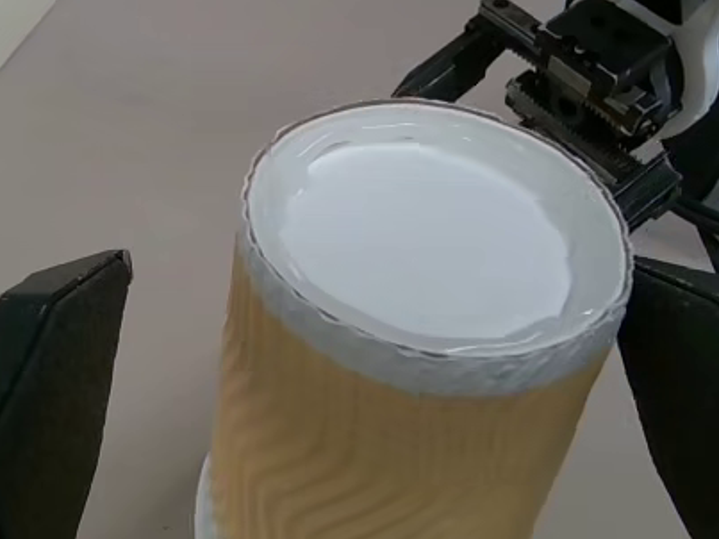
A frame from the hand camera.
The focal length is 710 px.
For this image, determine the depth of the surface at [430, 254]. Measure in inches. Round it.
4 in
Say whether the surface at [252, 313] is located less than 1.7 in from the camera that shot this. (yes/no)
no
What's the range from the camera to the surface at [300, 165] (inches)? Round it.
4 in
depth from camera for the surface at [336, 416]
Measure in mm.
99 mm
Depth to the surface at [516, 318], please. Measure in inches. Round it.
4 in
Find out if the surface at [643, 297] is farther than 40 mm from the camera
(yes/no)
yes
